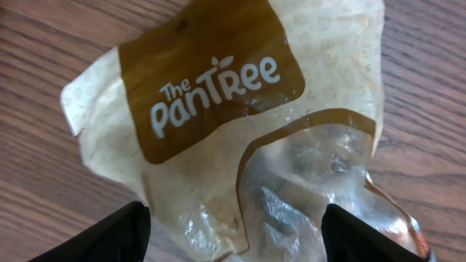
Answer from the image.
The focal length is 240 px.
Q: Please state the horizontal and vertical adjustment that aligns the gripper's axis with the packet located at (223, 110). Measure in mm. Format: JSON Positive means right and up.
A: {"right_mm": -3, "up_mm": 42}
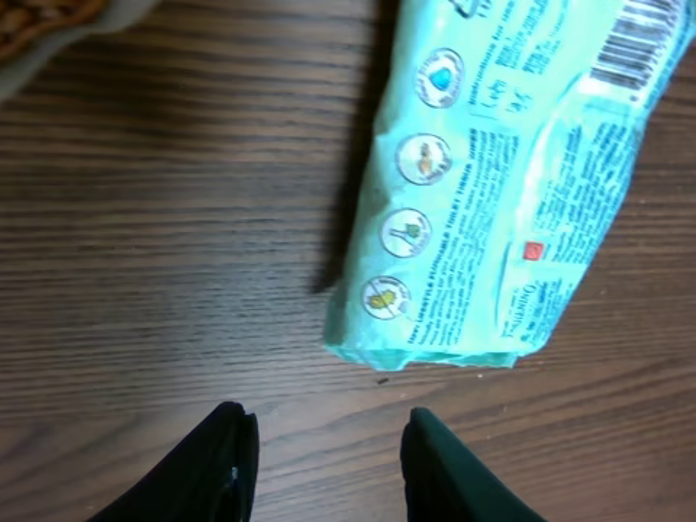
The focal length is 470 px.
Q: Please state the horizontal and vertical adjustment that aligns the gripper's axis with the barcode. Measure in mm. Format: JSON Positive means right and up.
A: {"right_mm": 75, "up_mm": 67}
